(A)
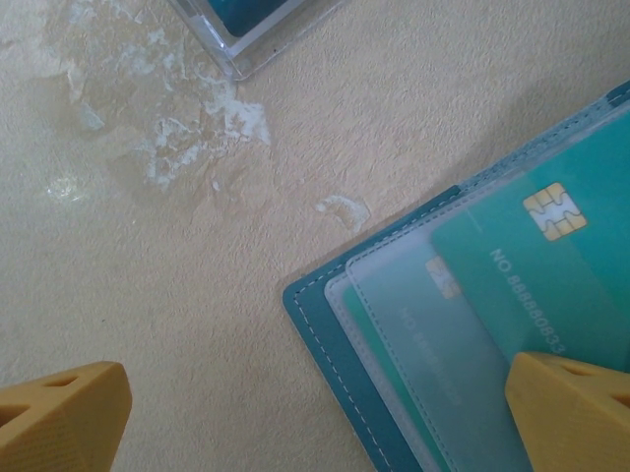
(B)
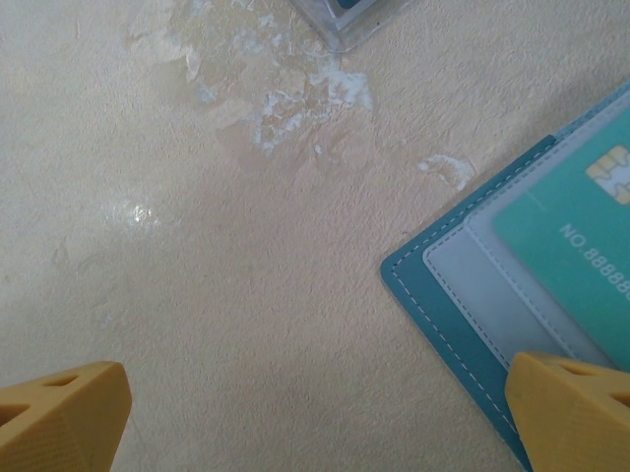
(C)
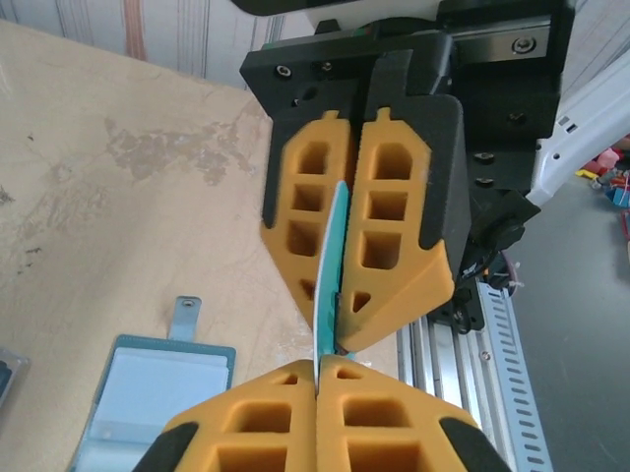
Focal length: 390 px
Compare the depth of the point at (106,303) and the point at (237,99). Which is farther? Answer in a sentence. It would be the point at (237,99).
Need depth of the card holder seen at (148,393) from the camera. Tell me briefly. Approximately 312mm.
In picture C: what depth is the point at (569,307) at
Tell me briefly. About 513mm from the camera.
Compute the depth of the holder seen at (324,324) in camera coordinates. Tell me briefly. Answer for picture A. Maybe 106mm.
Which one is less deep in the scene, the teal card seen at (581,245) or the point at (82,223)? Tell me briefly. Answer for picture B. Closer: the teal card seen at (581,245)
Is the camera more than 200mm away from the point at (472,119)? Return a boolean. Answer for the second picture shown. False
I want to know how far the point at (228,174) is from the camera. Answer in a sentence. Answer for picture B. It's 132mm away.
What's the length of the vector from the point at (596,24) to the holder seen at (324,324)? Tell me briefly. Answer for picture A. Around 111mm.
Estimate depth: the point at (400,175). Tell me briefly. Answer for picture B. 115mm or so.
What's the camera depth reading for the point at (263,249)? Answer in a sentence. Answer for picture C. I'd estimate 438mm.
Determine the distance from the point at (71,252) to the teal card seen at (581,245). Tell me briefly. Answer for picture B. roughly 166mm
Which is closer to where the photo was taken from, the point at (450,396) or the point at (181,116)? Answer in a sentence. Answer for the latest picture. It looks like the point at (450,396) is nearer.
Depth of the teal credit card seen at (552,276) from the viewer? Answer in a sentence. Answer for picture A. The camera is 89mm from the teal credit card seen at (552,276).
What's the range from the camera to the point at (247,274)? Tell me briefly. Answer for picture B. Roughly 124mm from the viewpoint.
